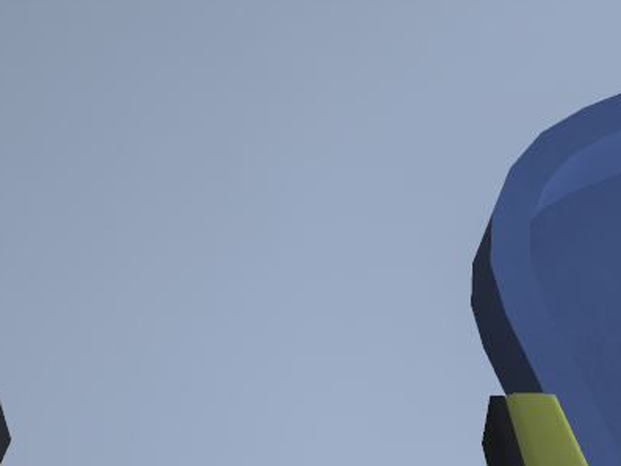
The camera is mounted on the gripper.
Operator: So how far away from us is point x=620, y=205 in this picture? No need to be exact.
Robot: Along the camera's viewing axis, point x=620, y=205 is 6 inches out.
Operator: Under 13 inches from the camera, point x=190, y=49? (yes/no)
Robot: Yes.
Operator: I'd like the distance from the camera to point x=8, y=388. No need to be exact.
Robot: Point x=8, y=388 appears at a camera distance of 6 inches.
